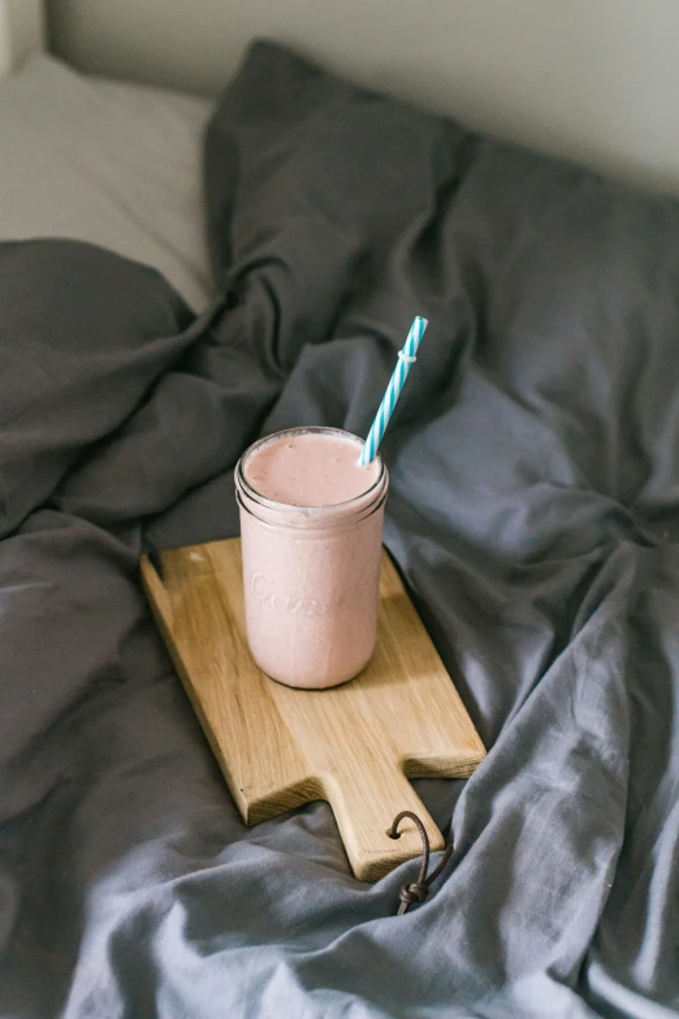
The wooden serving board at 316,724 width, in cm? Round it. about 16 cm
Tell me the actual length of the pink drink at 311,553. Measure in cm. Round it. about 15 cm
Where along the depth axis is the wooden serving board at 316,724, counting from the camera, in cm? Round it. about 90 cm
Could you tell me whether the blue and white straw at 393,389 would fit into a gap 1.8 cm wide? yes
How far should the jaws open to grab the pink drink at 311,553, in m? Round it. about 0.08 m
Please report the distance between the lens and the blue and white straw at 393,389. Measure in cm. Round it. about 85 cm
